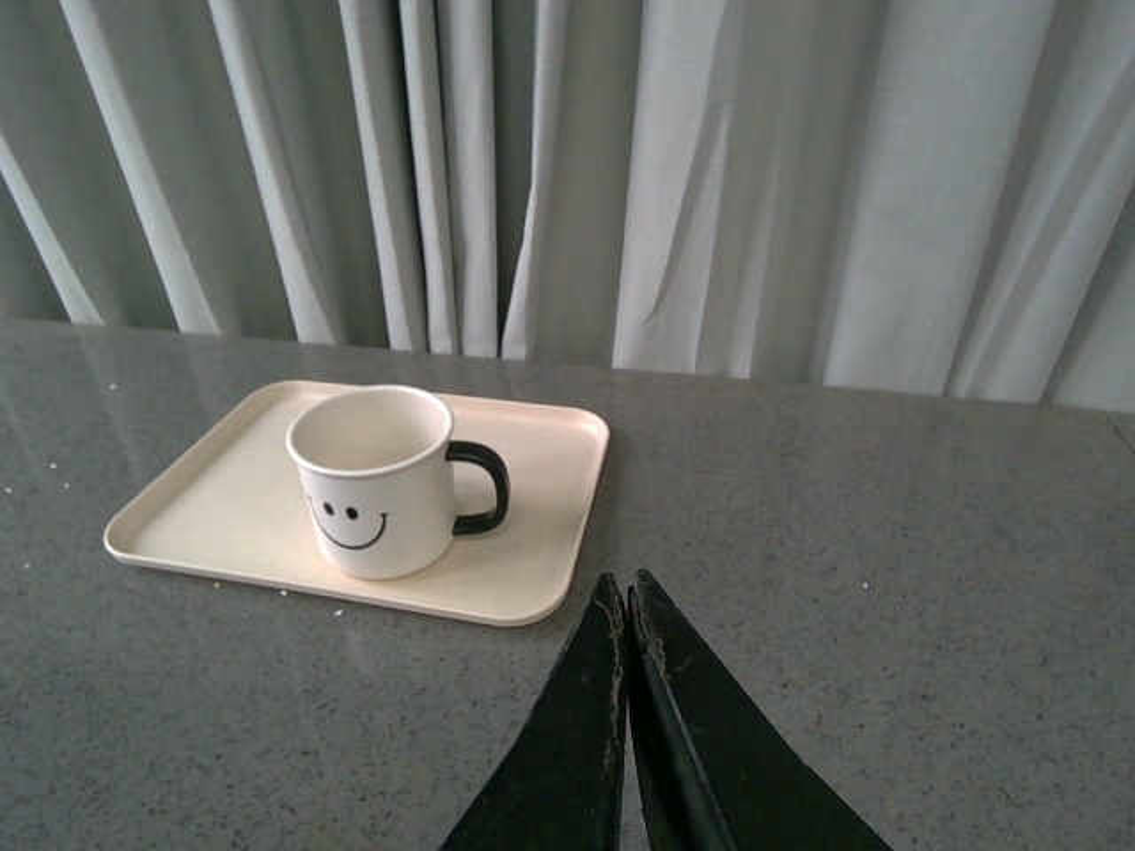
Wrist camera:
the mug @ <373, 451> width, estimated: 10.4 cm.
